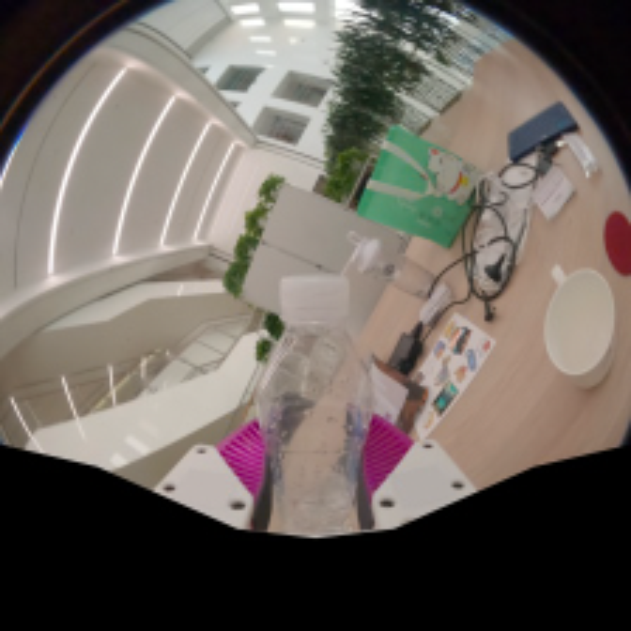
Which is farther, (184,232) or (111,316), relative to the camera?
(184,232)

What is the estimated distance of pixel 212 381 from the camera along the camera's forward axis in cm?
413.5

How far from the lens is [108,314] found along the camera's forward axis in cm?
346.0

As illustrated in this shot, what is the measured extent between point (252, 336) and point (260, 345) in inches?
110.70

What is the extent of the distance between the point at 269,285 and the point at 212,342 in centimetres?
316.0

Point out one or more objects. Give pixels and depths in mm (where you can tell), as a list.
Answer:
- clear plastic bottle [316, 395]
- green box [418, 164]: 443 mm
- wooden table [533, 266]
- white bowl [584, 316]

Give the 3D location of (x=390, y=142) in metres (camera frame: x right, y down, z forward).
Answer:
(0.165, -0.388, 0.436)

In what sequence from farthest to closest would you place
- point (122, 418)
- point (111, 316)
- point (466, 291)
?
point (111, 316) → point (122, 418) → point (466, 291)

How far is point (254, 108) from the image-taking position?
216.27 inches

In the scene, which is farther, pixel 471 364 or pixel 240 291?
pixel 240 291

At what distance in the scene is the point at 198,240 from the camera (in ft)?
26.16

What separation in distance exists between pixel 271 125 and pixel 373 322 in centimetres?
850.6

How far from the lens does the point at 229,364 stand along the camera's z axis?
4759mm

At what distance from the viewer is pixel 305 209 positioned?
2719 millimetres

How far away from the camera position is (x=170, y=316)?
16.503ft

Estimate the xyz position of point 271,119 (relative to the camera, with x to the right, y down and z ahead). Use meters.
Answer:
(-1.517, -6.520, 6.185)

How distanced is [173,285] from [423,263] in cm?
671.3

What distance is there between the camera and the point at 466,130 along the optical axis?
0.59 metres
